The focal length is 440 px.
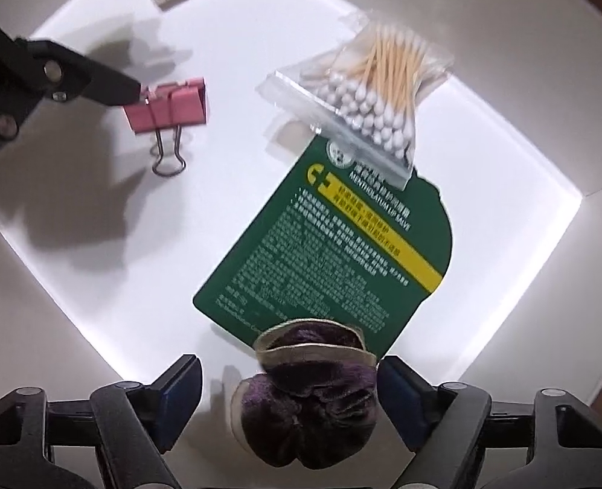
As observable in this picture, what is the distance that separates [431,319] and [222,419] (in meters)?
0.111

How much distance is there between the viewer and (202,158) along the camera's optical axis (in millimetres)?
223

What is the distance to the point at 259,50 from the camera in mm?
234

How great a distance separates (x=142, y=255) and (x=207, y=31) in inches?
5.24

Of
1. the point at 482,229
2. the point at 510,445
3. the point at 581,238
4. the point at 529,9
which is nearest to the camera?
the point at 510,445

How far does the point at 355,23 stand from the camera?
23.5 cm

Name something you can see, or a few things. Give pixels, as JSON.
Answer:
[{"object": "purple scrunchie", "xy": [308, 410]}]

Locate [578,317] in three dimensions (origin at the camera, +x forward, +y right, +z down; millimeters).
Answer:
(145, 104, 26)

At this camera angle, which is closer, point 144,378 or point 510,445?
point 510,445

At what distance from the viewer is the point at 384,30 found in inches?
8.26

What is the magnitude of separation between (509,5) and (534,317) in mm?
142

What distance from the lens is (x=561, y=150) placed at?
0.214 meters

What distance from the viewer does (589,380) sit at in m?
0.112

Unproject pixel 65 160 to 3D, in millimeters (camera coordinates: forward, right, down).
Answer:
(224, -130, -48)

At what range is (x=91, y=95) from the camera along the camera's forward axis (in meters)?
0.147

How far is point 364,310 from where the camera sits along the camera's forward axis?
196 millimetres

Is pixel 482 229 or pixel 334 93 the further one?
pixel 482 229

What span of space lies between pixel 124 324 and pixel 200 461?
0.077m
